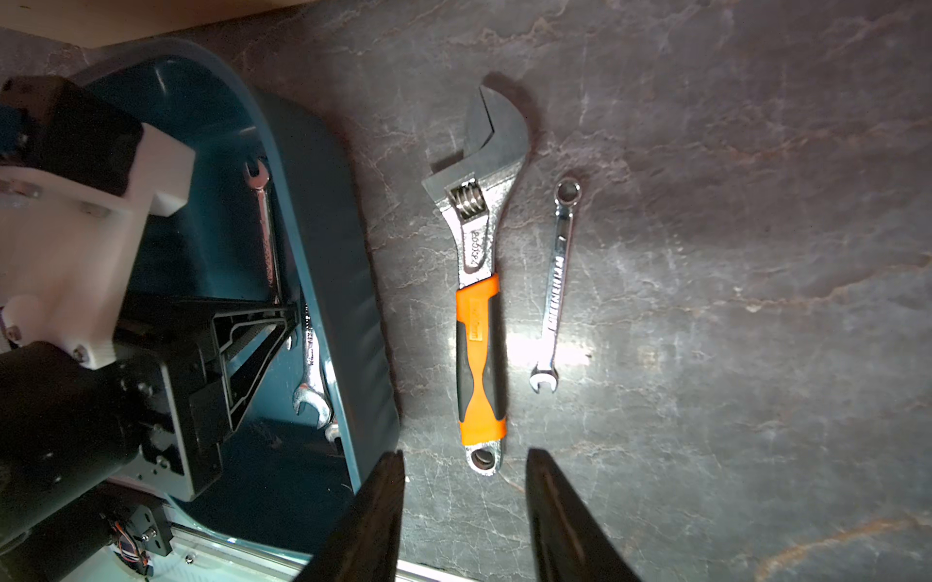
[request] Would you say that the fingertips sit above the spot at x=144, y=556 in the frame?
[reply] yes
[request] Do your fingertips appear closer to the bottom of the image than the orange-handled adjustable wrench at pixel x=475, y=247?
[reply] yes
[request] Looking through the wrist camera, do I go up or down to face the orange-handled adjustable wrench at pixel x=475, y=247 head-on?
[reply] up
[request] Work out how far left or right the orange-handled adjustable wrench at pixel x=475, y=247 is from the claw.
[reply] 0.6 cm to the right
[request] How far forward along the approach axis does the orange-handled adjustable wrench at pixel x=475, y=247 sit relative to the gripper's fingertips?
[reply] about 9.7 cm
